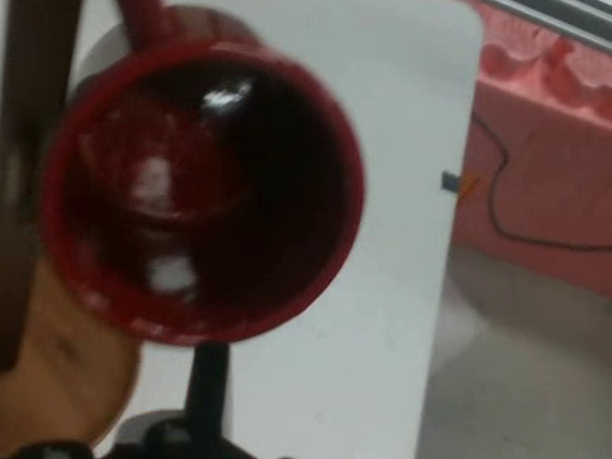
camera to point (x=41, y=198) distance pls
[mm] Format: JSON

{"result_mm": 267}

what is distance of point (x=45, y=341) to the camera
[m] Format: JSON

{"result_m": 0.490}

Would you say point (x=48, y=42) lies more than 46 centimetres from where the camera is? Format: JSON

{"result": false}

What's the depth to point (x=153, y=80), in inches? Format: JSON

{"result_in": 13.5}

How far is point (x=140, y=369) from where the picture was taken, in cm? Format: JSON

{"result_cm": 50.7}

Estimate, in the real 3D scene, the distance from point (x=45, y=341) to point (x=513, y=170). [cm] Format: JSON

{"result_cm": 87.6}

